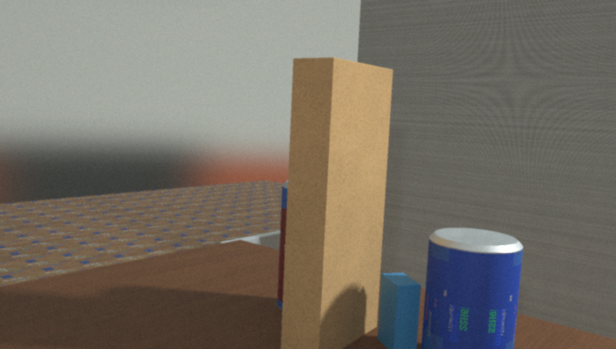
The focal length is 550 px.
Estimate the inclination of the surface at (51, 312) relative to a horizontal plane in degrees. about 0°
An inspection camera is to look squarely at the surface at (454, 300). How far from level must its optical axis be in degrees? about 0°
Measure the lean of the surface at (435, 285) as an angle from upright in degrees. about 0°
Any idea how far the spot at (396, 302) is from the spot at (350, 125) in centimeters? about 15.6 centimetres
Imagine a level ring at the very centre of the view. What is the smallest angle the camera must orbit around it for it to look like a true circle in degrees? about 84°
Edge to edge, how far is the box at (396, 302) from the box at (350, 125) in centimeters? about 1.4 centimetres
